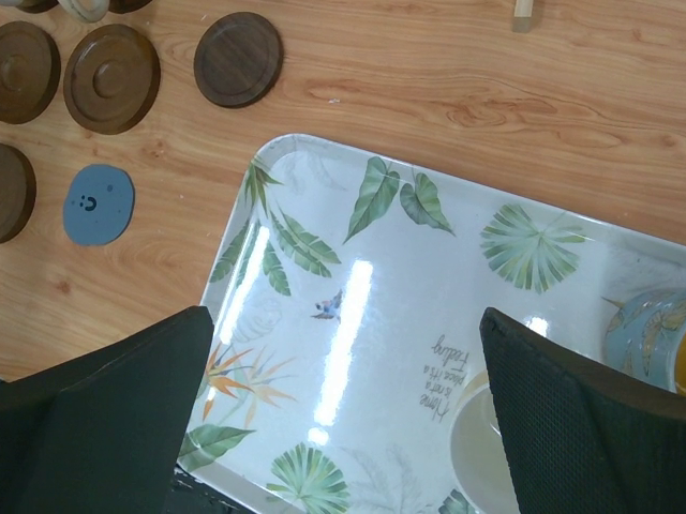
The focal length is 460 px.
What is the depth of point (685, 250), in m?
0.308
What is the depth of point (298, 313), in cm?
38.9
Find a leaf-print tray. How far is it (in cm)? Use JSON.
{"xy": [374, 251], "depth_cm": 37.5}
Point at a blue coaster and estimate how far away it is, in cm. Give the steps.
Position in the image: (100, 197)
Opposite edges: (89, 244), (108, 166)
Span in the image = √((108 − 89)² + (244 − 166)²) = 80 px
True span ≈ 8.0 cm
Depth = focal length × true span ÷ span in the image = 460 × 8.0 ÷ 80 = 46.0 cm
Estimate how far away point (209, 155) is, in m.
0.429
